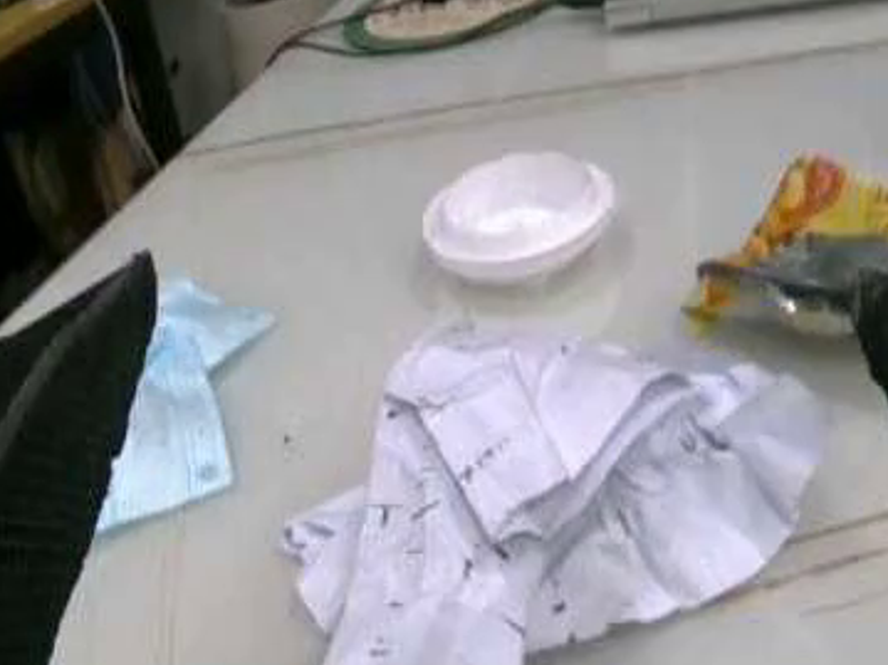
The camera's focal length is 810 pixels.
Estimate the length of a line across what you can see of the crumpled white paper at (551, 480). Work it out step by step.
Physical size ≈ 15.4 cm
Edge pixels: (316, 629), (741, 361)
Size in the image = √((741 − 316)² + (629 − 361)²) = 502 px
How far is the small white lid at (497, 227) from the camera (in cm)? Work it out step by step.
Physical size ≈ 9.3 cm
Edge pixels: (432, 260), (607, 173)
Size in the image = √((607 − 432)² + (260 − 173)²) = 195 px
Distance = focal length × physical size / size in the image = 810 × 9.3 / 195 = 38.6 cm
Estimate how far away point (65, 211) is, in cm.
223.1
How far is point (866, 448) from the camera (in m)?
0.26
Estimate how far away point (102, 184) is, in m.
2.23
